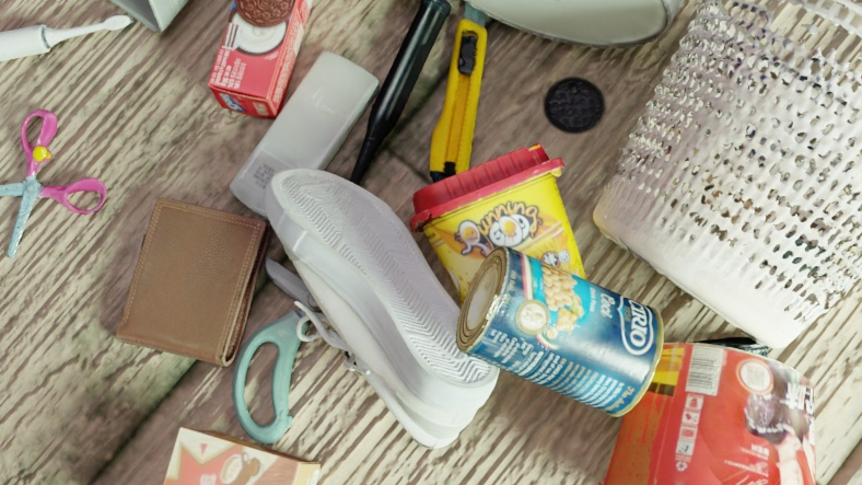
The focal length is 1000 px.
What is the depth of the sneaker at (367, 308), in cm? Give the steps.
Edges: (284, 170), (456, 439)
True size across the line of sight ~ 23.5 cm
Apparent size = sqrt((456 - 284)**2 + (439 - 170)**2) = 319 px
Depth = focal length * true size / apparent size = 1000 * 23.5 / 319 = 73.7 cm
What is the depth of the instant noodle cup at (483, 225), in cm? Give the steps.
Edges: (411, 228), (561, 198)
True size across the line of sight ~ 11.3 cm
Apparent size = sqrt((561 - 411)**2 + (228 - 198)**2) = 153 px
Depth = focal length * true size / apparent size = 1000 * 11.3 / 153 = 73.9 cm
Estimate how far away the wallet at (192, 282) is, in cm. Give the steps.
Edges: (213, 209), (176, 354)
True size across the line of sight ~ 12.1 cm
Apparent size = sqrt((213 - 176)**2 + (354 - 209)**2) = 150 px
Depth = focal length * true size / apparent size = 1000 * 12.1 / 150 = 80.7 cm
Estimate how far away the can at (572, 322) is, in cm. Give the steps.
Edges: (467, 290), (656, 370)
True size across the line of sight ~ 13.2 cm
Apparent size = sqrt((656 - 467)**2 + (370 - 290)**2) = 205 px
Depth = focal length * true size / apparent size = 1000 * 13.2 / 205 = 64.4 cm
